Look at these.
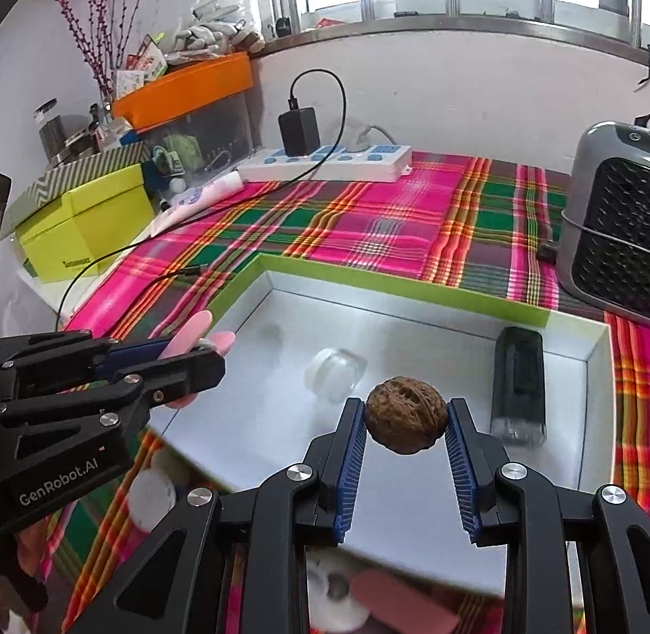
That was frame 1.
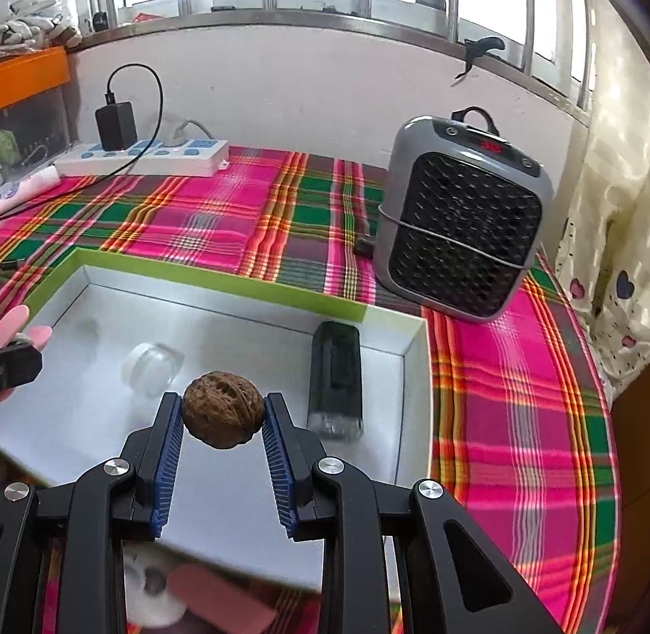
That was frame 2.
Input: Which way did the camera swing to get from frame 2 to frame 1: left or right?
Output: left
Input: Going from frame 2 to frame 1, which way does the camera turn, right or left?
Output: left
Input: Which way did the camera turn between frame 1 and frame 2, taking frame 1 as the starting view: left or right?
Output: right
